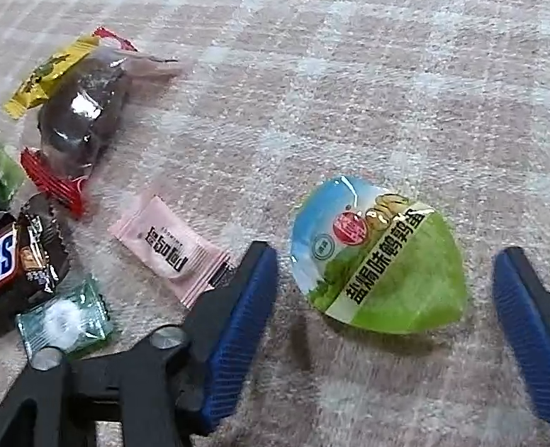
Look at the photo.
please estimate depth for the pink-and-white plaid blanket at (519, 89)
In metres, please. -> Approx. 0.138 metres
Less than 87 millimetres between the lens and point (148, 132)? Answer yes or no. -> No
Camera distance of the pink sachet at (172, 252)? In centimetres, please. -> Approx. 14.2 centimetres
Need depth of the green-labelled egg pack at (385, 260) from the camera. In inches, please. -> Approx. 4.3 inches
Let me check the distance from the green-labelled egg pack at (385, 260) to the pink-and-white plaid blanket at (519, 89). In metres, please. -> Approx. 0.090 metres
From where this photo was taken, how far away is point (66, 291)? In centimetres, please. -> Approx. 15.1 centimetres
